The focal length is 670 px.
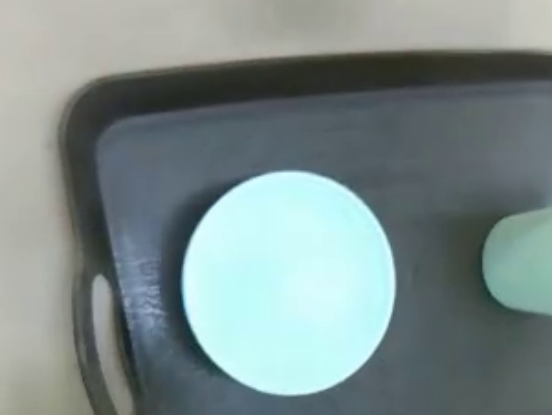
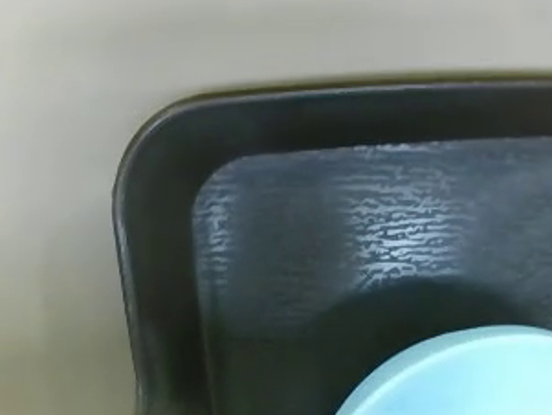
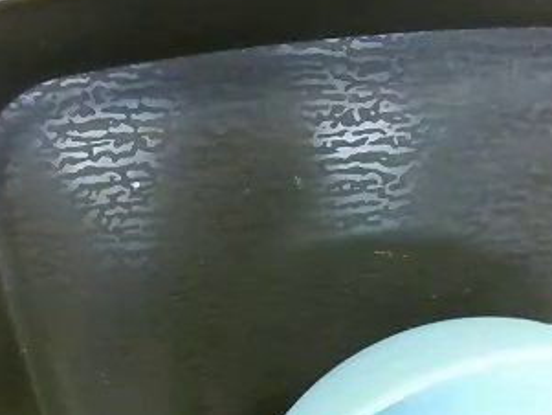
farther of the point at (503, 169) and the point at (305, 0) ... point at (503, 169)
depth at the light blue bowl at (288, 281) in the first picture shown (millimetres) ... 336
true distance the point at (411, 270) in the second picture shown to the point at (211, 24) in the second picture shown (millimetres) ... 104
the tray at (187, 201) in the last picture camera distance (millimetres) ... 148
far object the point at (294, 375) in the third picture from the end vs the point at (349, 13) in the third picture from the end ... point at (349, 13) in the third picture from the end
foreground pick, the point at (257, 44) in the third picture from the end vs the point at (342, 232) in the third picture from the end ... point at (342, 232) in the third picture from the end
